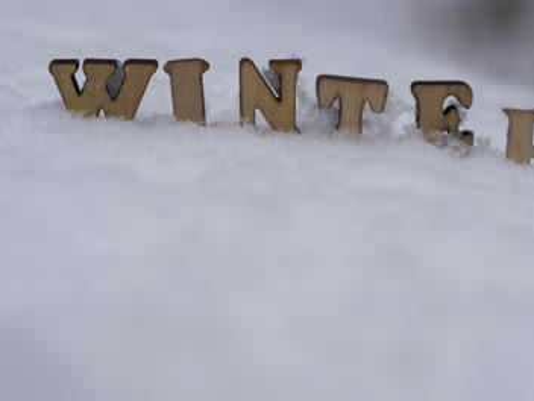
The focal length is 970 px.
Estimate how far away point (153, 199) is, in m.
0.20
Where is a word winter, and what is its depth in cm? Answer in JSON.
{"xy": [285, 99], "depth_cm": 24.3}
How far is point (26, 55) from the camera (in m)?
0.30
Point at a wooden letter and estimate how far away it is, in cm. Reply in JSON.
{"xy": [99, 85], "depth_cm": 24.6}
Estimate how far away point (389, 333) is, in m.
0.18
